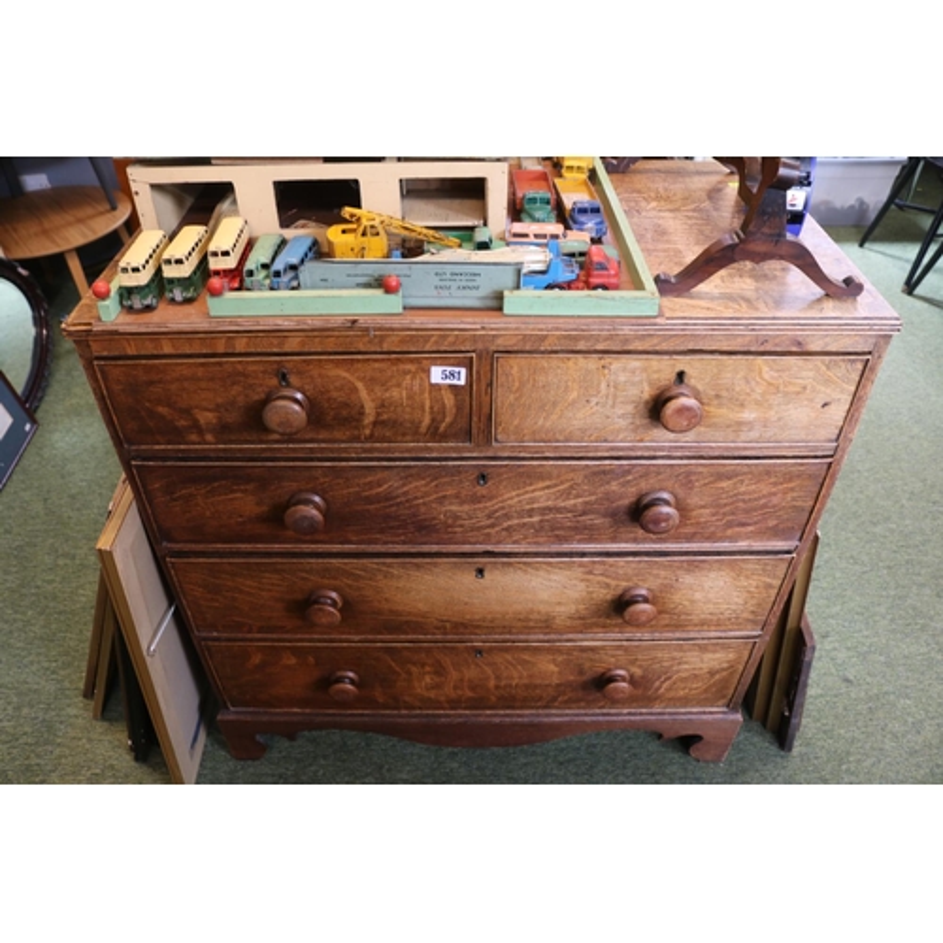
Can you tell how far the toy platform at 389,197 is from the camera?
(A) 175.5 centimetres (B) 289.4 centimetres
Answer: A
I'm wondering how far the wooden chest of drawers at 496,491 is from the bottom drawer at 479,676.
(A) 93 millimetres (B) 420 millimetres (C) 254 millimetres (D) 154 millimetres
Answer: B
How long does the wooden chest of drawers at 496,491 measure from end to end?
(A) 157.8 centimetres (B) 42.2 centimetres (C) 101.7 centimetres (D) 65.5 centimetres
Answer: C
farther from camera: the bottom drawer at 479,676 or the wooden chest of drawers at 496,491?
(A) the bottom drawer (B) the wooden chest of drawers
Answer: A
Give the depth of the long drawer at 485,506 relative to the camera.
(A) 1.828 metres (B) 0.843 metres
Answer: A
